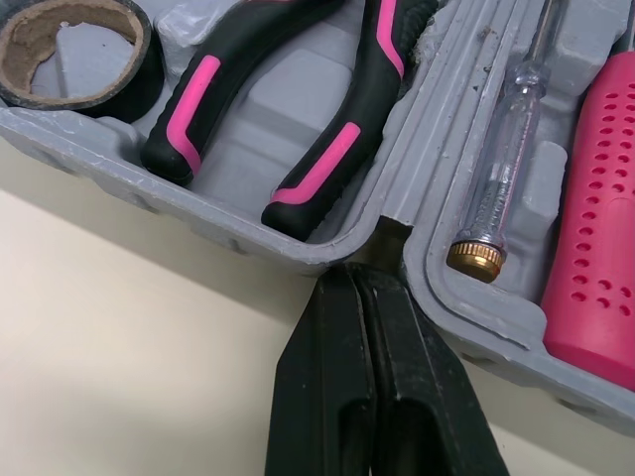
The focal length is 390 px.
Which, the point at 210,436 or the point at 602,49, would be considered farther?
the point at 602,49

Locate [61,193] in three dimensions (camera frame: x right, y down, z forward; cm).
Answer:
(-6.6, -1.2, 10.0)

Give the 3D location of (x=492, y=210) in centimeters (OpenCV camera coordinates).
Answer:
(4.3, -0.7, 9.7)

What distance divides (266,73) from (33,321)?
0.09m

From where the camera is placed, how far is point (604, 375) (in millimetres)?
82

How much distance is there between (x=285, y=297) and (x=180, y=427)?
3.7 centimetres

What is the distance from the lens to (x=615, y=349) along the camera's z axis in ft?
0.27

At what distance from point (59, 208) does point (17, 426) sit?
0.05 metres

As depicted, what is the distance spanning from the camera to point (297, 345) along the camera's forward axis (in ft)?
0.24

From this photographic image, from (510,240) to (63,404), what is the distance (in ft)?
0.37

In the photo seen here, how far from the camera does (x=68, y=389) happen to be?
8.5 cm

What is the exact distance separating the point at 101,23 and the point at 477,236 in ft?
0.39

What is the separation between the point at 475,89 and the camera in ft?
0.34

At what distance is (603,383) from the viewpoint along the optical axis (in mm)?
78

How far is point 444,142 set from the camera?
0.10m

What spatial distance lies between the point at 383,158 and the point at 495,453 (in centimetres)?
6.5

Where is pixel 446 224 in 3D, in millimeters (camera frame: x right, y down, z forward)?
(29, -3, 88)

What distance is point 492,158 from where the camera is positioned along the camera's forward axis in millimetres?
105

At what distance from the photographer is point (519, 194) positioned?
10.4 centimetres

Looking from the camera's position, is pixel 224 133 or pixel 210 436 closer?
pixel 210 436
